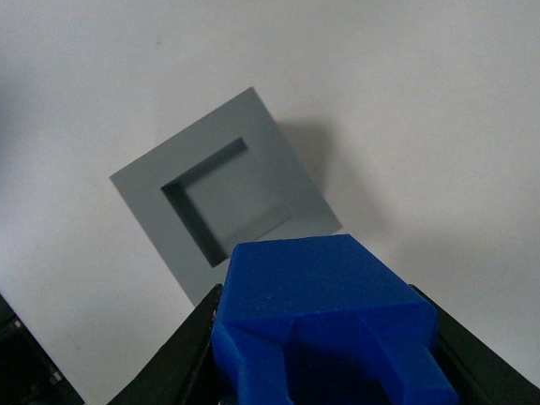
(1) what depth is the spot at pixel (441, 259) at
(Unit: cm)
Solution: 28.1 cm
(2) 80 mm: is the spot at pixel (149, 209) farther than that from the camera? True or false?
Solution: true
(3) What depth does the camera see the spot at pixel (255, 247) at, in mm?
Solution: 115 mm
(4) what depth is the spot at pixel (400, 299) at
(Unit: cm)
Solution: 7.5 cm
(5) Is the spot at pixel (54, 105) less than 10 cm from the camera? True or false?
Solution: false
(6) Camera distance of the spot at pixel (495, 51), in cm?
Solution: 29.0 cm
